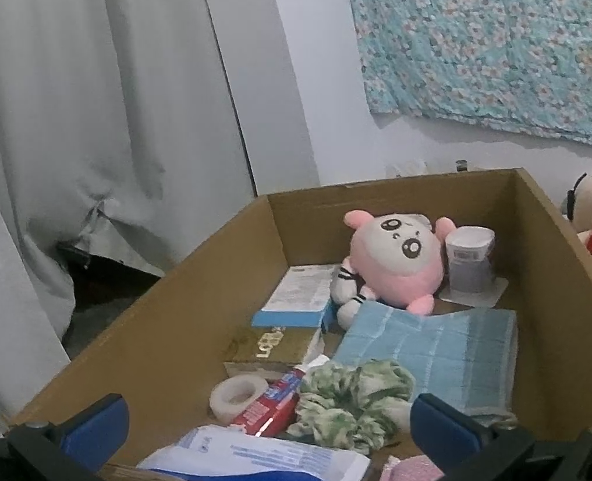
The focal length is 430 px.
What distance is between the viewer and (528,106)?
1516mm

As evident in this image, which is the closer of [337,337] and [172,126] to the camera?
[337,337]

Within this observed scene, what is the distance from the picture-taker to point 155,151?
1.327 metres

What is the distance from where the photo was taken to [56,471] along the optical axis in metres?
0.065

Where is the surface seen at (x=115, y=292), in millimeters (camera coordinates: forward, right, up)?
(1533, -668, -181)

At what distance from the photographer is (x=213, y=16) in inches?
56.04

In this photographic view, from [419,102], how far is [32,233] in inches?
58.77

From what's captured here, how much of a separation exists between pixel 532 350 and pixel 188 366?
282 mm

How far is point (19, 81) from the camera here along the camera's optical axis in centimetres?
104.5

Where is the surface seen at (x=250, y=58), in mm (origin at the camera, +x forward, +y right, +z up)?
(1424, -144, 631)

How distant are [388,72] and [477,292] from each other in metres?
1.524

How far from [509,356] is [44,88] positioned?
1.330 metres

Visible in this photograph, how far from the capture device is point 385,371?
0.927 feet

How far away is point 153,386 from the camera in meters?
0.287

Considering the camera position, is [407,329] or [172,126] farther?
[172,126]

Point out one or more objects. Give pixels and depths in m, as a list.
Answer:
- red tube [275, 406]: 0.310 m
- folded light-blue cloth [435, 351]: 0.333 m
- brown cardboard box [202, 301]: 0.361 m
- pink round plush toy [394, 261]: 0.410 m
- green-and-white fabric scrunchie [354, 403]: 0.289 m

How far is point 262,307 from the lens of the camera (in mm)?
451

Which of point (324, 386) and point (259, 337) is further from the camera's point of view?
point (259, 337)
